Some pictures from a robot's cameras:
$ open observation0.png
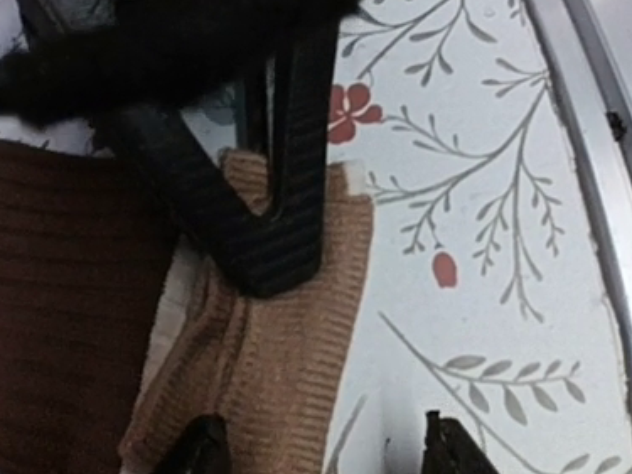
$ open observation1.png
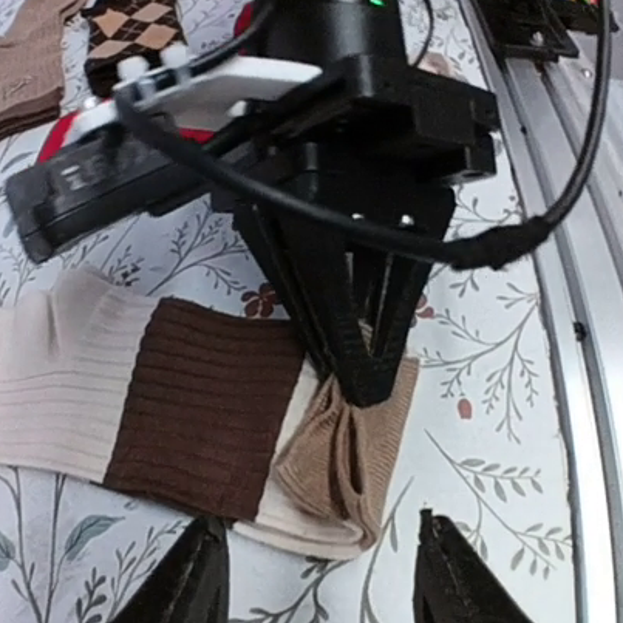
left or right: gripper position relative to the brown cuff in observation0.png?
Right
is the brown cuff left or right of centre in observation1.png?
Left
